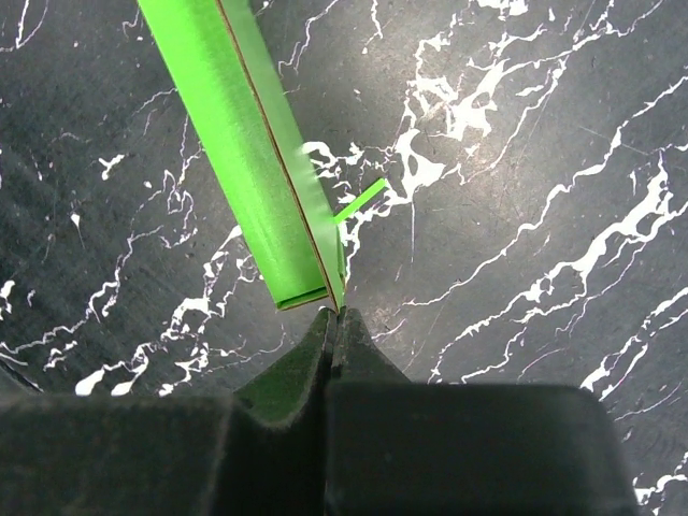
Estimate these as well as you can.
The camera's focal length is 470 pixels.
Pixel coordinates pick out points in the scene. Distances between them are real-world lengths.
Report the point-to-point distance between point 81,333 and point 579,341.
~274 mm
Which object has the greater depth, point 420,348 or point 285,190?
point 420,348
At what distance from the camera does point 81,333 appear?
~259 mm
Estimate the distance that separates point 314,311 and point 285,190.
~112 mm
